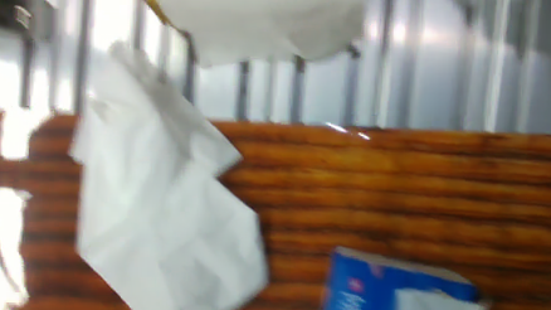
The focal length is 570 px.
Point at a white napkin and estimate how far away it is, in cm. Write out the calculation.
Location: (167, 232)
Edges: (85, 112), (241, 304)
Apparent size = sqrt((241 - 85)**2 + (304 - 112)**2) = 247 px
Real size ~ 17.6 cm
Distance from the camera = focal length * real size / apparent size = 570 * 17.6 / 247 = 40.6 cm
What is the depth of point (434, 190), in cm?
41.4
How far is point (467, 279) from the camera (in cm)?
41.5
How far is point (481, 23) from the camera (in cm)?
41.2
